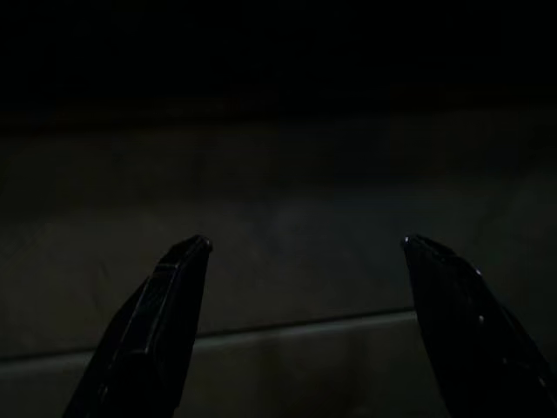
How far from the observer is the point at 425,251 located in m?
0.10

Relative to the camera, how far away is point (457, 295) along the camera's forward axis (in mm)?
79

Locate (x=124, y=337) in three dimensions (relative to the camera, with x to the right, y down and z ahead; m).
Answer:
(-0.030, 0.025, 0.068)

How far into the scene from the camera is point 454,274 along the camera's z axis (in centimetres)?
8.2

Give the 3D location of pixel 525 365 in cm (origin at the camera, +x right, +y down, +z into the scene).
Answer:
(4.3, 2.8, 6.2)

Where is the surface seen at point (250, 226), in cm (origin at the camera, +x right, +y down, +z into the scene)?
(-1.5, 1.0, 17.1)

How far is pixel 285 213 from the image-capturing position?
6.68 inches

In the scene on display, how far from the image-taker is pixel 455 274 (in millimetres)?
82

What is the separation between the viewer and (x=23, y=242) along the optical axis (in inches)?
6.37

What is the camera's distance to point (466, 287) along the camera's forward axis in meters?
0.08

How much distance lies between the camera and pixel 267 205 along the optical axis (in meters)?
0.17

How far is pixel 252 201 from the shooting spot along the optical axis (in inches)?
6.43
